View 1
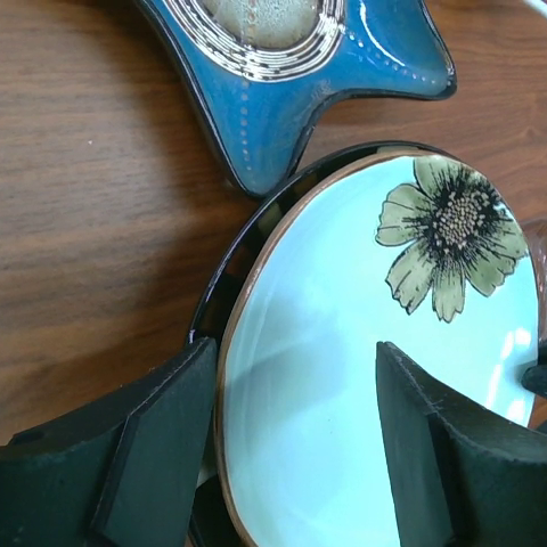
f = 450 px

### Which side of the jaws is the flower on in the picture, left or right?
right

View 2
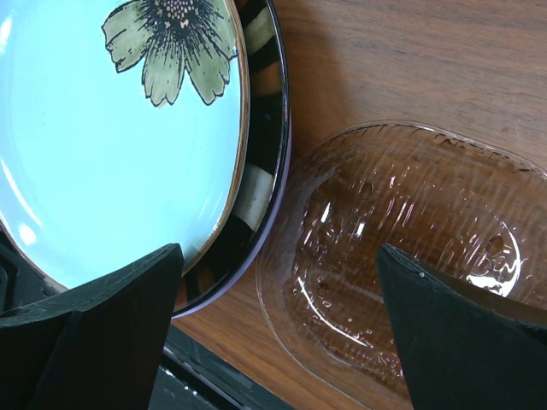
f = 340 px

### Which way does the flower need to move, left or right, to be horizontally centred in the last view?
right

